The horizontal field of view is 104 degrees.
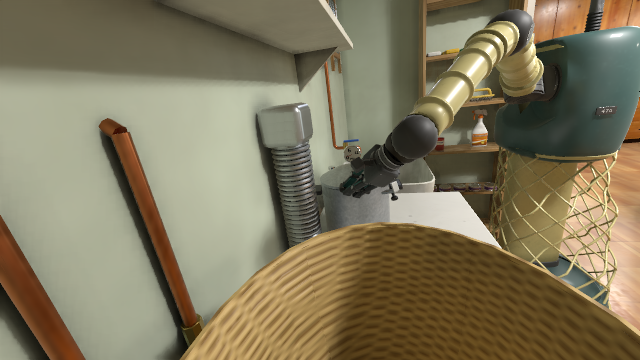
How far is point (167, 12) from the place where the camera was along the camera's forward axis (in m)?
0.36

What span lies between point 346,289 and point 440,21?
6.725ft

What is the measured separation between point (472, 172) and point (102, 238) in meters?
2.35

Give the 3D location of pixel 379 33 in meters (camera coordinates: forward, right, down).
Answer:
(1.891, 0.447, -1.102)

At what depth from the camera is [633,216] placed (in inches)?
84.81

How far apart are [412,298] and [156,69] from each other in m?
0.53

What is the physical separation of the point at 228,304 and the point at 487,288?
13.37 inches

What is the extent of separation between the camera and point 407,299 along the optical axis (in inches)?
17.03

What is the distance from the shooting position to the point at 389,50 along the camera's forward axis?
1915mm

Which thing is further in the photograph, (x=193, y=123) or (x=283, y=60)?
(x=283, y=60)

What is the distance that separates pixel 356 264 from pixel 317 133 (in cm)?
82.6

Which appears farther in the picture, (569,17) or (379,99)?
(569,17)

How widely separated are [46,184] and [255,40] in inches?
21.01

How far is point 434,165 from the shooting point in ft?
6.99

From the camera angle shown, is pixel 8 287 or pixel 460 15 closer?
pixel 8 287

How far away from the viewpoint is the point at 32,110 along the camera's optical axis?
0.22 metres

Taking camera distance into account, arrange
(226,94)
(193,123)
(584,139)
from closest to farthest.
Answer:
(193,123) < (226,94) < (584,139)

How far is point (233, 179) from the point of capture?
50.3 cm

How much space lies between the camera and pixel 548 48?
3.401 ft

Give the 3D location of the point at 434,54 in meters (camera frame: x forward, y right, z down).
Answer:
(1.685, 0.767, -0.841)

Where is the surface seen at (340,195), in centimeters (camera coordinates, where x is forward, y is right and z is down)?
(74.8, 6.1, 4.6)

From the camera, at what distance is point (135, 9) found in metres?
0.32

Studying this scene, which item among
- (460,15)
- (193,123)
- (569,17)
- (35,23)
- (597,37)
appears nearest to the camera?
(35,23)
